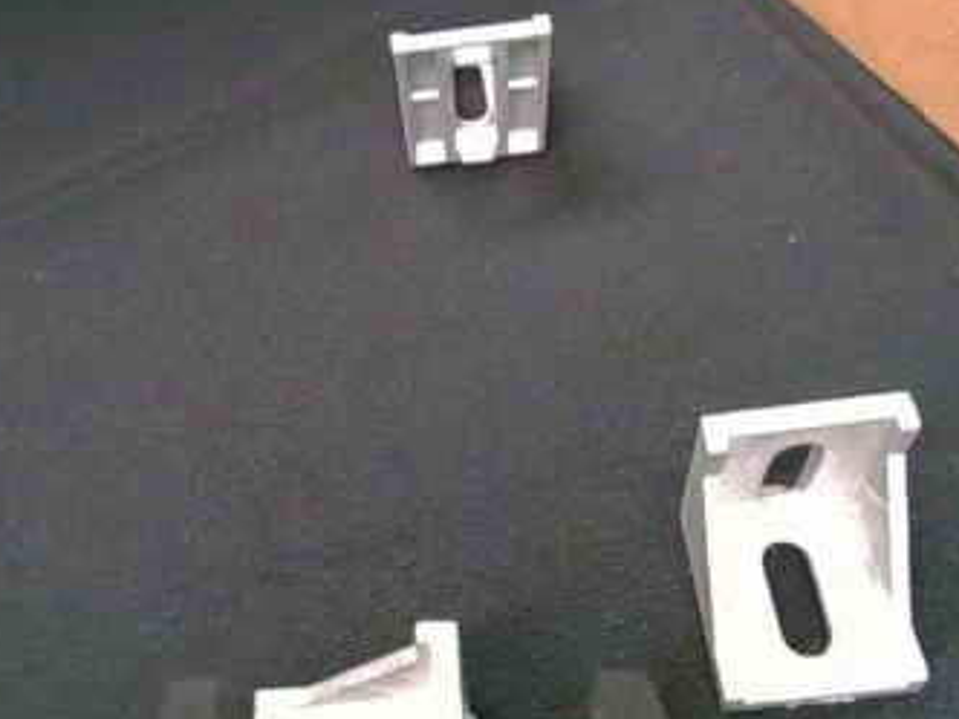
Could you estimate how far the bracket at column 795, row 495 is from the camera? 21.1 centimetres
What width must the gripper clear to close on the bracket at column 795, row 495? 3.7 centimetres
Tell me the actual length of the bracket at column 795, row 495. 5.4 centimetres
